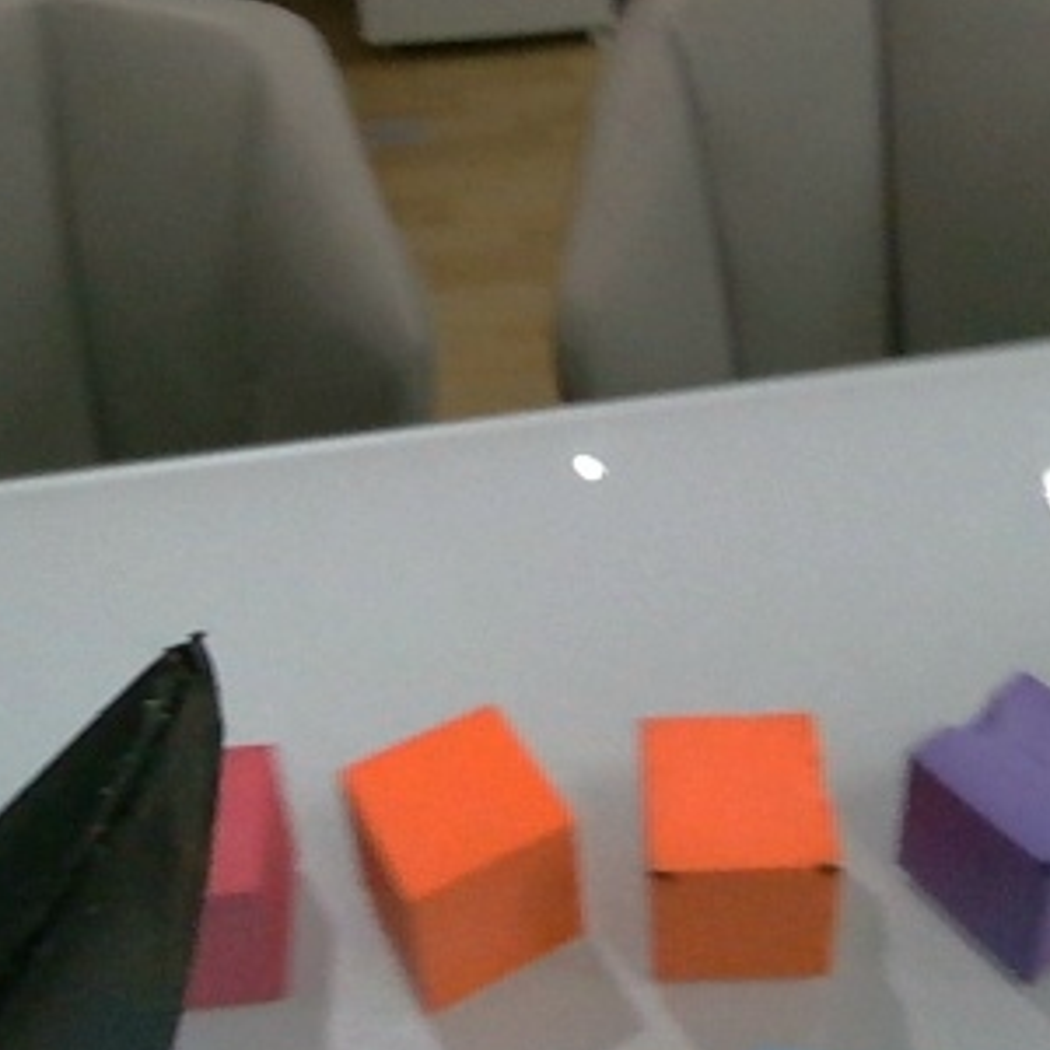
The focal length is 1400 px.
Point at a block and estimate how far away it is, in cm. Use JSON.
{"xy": [467, 838], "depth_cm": 43.7}
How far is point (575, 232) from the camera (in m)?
0.853
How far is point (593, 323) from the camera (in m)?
0.829
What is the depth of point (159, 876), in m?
0.086
